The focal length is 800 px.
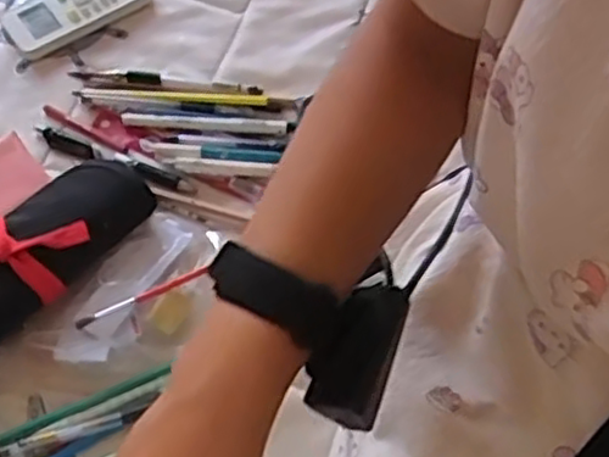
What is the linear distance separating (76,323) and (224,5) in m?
0.34

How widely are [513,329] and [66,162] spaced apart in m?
0.39

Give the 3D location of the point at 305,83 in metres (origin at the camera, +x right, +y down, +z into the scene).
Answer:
(0.001, -0.126, 0.699)

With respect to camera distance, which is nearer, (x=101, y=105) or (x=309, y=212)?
(x=309, y=212)

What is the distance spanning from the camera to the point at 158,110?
67.1 cm

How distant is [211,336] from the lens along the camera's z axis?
36.6 centimetres

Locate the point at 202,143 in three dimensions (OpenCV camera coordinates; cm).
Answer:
(-8.2, -6.9, 65.3)

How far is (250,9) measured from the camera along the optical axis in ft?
2.41

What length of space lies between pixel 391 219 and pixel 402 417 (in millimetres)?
114

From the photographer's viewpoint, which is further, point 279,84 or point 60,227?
point 279,84

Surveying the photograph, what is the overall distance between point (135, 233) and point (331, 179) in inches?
10.59

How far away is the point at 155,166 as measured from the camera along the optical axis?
653 millimetres

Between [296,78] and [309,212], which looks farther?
[296,78]

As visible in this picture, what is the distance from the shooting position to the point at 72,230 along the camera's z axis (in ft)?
1.85

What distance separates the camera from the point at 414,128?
38.4 cm

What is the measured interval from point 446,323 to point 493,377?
0.126 feet

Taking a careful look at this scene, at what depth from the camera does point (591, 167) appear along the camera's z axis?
0.27 meters

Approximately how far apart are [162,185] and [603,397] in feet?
1.27

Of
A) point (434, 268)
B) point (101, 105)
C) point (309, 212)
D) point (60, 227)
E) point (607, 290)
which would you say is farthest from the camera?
point (101, 105)

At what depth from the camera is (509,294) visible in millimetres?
410

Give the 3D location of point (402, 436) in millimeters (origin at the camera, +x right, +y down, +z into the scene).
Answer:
(52, 111, 428)

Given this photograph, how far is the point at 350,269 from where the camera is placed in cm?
38.4

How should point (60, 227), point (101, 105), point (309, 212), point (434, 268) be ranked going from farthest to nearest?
point (101, 105) > point (60, 227) > point (434, 268) > point (309, 212)
